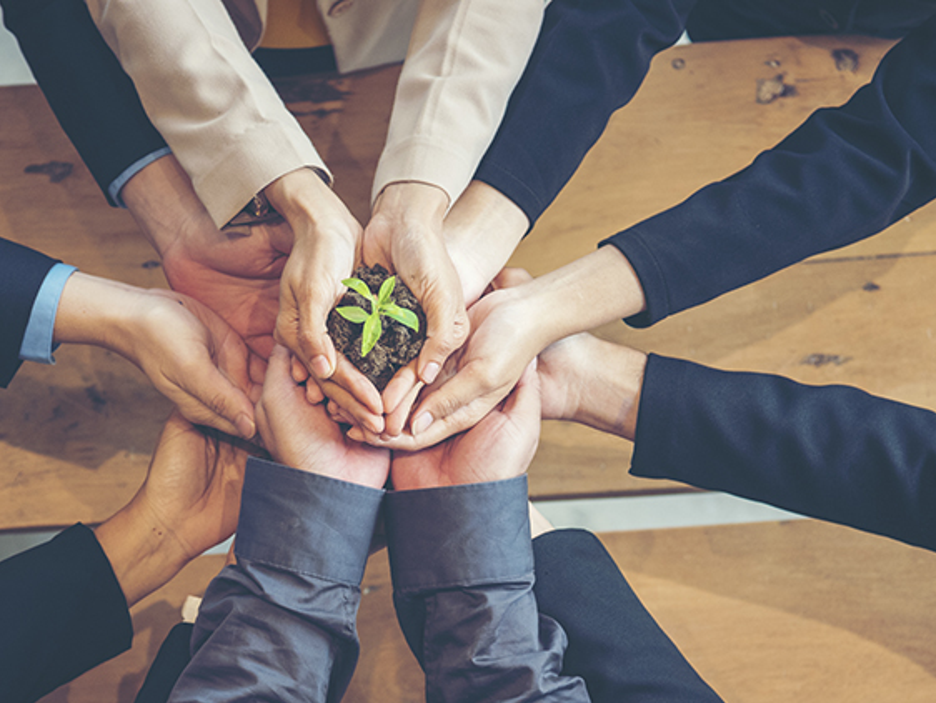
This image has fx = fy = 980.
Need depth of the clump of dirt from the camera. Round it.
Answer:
28 in
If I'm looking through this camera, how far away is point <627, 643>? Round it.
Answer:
27 in
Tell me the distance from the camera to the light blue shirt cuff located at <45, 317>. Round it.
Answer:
29 in
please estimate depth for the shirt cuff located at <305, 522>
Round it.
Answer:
27 in
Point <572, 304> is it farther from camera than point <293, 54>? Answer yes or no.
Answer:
no
